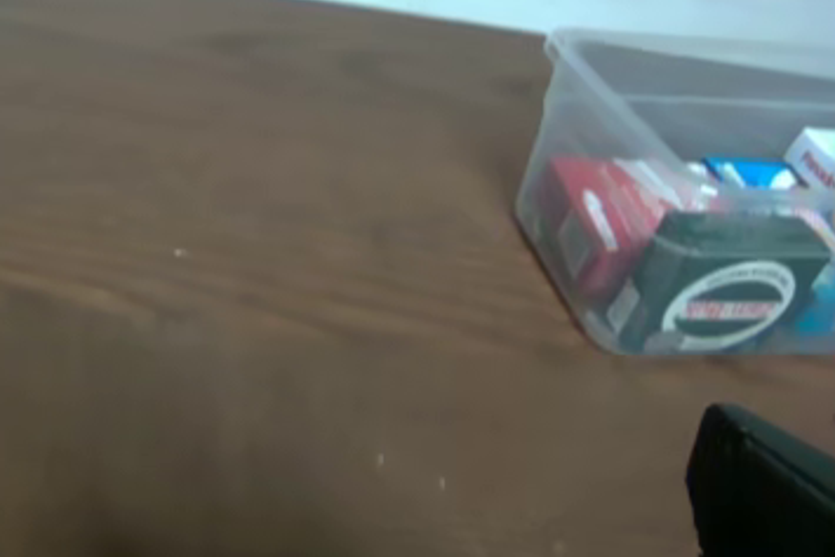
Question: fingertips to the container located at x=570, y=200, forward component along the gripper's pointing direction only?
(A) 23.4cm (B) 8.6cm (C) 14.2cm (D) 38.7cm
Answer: (A) 23.4cm

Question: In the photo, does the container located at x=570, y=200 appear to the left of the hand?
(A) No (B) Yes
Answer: (A) No

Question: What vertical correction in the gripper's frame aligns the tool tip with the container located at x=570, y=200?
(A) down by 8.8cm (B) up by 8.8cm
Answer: (A) down by 8.8cm

